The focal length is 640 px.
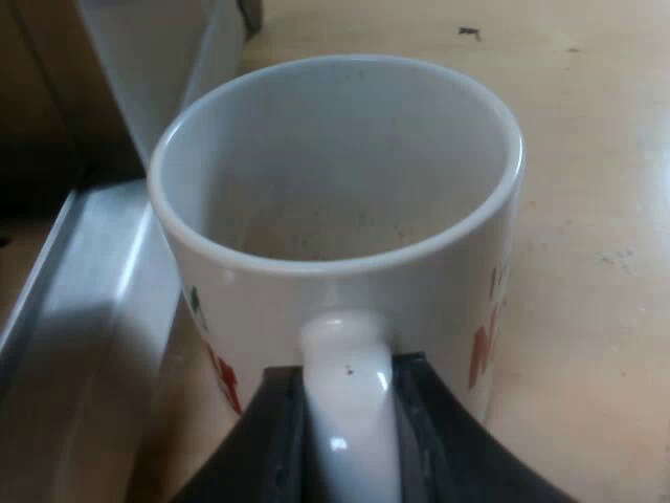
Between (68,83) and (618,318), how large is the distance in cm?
19.2

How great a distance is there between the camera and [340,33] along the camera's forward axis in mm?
383

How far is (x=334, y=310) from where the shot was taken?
0.12 m

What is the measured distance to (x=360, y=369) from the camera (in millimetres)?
107

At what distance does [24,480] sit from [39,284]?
0.06 m

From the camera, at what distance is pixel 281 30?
39.2 centimetres

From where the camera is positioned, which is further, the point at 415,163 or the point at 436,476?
the point at 415,163

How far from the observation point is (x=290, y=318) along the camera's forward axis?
0.12 metres

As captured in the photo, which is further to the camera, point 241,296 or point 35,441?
point 35,441

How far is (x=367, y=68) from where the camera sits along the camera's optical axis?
0.17 meters

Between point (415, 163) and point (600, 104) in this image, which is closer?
point (415, 163)

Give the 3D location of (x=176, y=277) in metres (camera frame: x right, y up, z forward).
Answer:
(-0.056, -0.005, 0.212)

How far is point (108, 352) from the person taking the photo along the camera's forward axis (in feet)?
0.55

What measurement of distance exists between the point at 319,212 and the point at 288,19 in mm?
252

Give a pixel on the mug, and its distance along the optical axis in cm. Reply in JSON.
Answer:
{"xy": [335, 178], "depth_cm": 18.7}

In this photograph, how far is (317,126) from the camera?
0.589 ft

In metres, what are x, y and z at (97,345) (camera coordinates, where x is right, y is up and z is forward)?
(-0.064, -0.021, 0.167)
